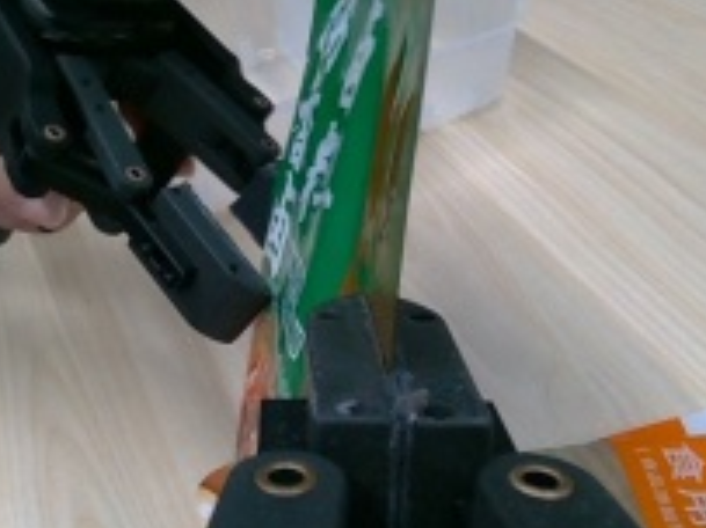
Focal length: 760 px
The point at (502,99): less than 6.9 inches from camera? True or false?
False.
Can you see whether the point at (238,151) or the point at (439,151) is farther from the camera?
Looks like the point at (439,151).
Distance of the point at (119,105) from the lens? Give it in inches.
Roughly 9.8 inches.
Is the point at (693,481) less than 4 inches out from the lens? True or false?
False.
